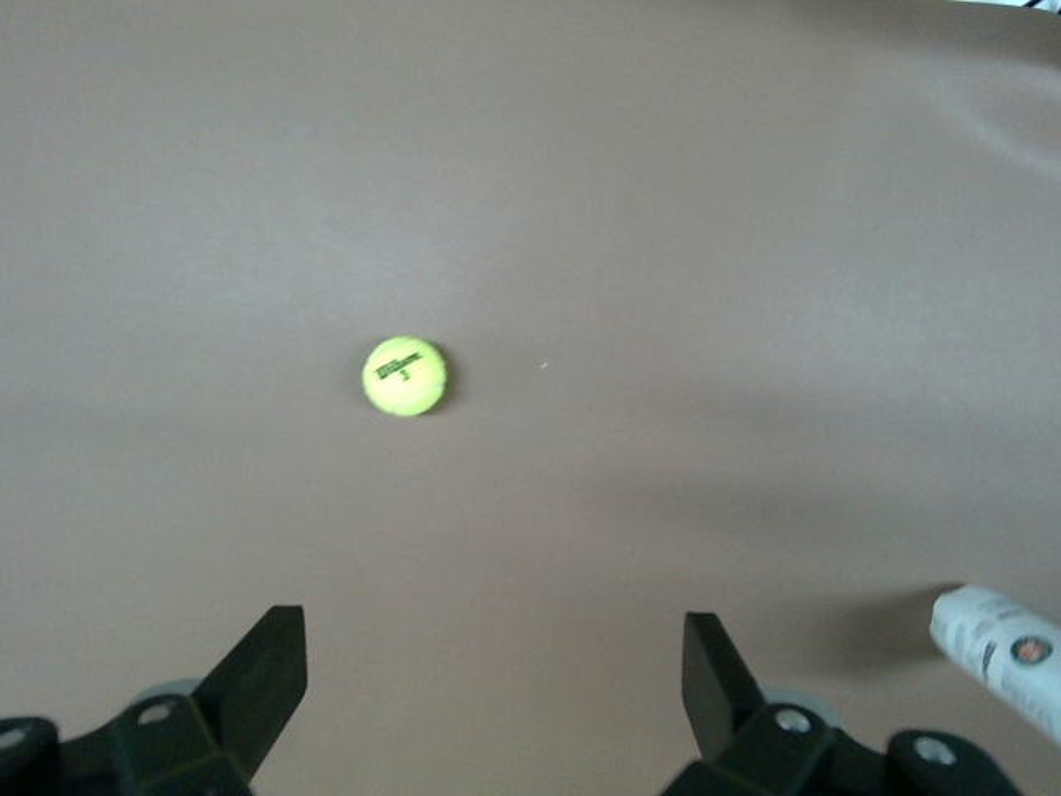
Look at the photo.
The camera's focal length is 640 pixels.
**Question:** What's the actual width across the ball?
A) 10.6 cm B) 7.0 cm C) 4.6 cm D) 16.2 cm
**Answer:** B

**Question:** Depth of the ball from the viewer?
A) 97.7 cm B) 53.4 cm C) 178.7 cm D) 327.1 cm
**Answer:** B

